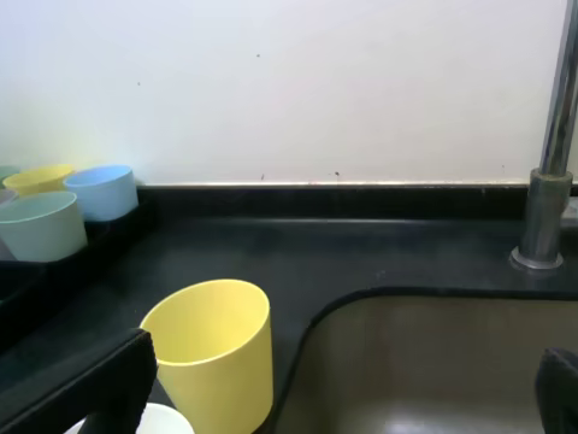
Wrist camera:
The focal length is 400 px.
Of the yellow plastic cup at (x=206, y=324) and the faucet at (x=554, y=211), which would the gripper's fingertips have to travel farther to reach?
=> The faucet
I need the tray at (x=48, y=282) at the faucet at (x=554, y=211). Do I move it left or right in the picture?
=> Right
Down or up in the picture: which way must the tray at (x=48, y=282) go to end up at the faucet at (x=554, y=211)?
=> Up
